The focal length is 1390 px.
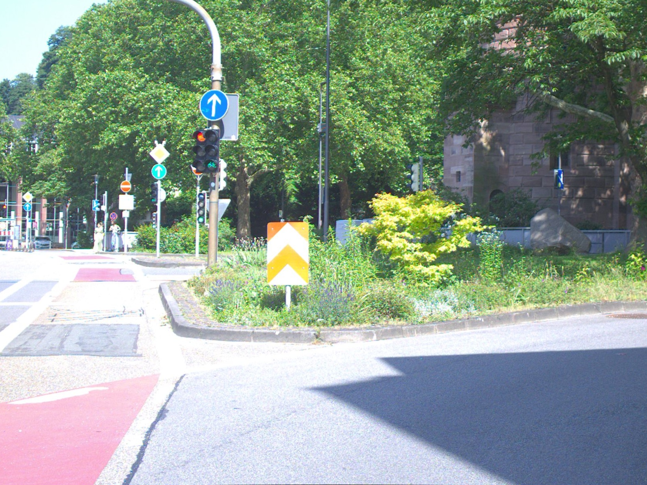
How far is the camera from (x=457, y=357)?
14395mm

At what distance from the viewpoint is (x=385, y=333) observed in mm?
16196

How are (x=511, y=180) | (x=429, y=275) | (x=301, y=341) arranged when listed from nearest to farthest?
(x=301, y=341), (x=429, y=275), (x=511, y=180)

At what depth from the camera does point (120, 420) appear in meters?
10.2

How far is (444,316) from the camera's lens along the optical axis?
57.4 ft

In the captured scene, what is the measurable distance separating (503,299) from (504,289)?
37cm

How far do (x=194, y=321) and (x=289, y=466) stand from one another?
30.0 feet

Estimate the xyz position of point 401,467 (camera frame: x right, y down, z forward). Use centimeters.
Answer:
(47, 136, 842)

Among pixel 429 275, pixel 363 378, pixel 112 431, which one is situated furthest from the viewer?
pixel 429 275

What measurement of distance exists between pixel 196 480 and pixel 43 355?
688 centimetres

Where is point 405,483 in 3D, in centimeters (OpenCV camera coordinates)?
(47, 136, 790)

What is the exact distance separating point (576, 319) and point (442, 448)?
406 inches

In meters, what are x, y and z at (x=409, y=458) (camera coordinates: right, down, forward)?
(0.54, 1.35, 8.71)

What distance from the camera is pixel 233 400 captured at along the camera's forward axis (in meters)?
11.1

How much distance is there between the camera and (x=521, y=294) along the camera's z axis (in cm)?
1945

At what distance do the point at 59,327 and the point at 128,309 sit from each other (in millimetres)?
3350

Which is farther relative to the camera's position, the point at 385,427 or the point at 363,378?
the point at 363,378

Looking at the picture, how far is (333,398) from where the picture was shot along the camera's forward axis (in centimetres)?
1124

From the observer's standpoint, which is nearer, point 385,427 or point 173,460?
point 173,460

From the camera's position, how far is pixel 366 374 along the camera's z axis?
12850 mm

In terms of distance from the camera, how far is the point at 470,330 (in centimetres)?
1741

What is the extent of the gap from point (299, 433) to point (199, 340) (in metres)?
6.74

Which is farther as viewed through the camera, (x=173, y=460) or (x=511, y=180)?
(x=511, y=180)
